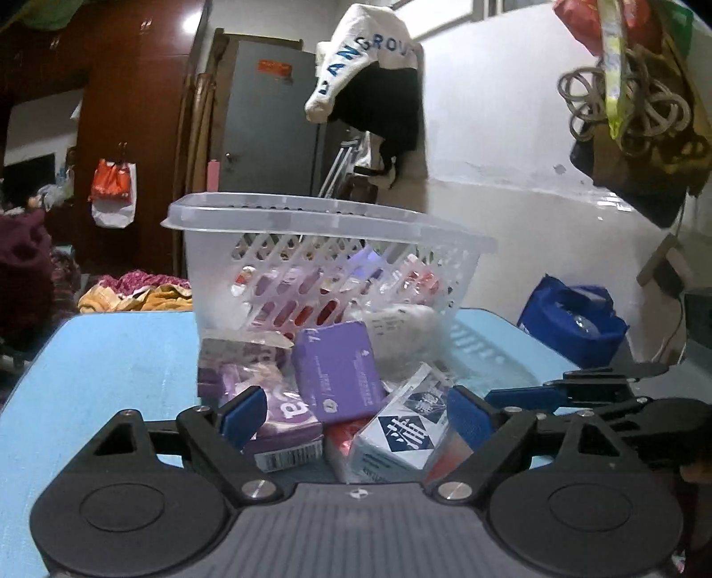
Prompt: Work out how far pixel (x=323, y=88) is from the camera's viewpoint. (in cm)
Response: Around 98.4 cm.

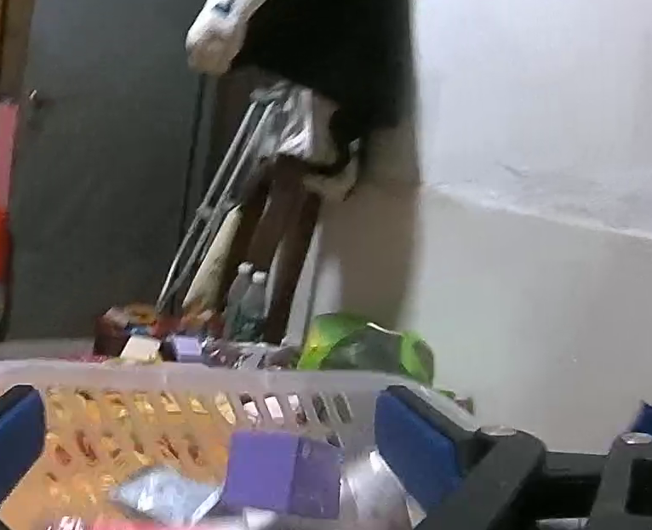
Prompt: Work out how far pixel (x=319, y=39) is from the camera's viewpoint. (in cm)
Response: Around 120.7 cm.

